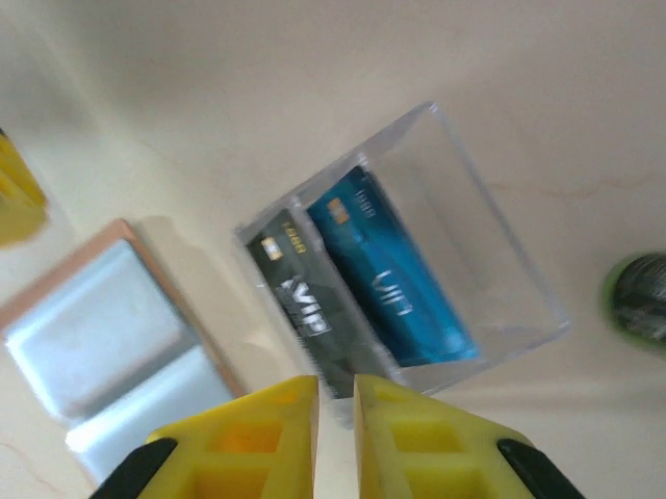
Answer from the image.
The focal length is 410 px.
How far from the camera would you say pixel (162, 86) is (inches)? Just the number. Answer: 9.1
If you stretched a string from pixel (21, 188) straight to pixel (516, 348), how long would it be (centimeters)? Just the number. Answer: 24.2
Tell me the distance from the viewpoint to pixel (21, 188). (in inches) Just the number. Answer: 6.6
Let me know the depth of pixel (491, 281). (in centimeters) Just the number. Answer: 21.2
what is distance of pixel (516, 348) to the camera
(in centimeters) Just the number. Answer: 21.1
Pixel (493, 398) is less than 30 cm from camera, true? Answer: Yes
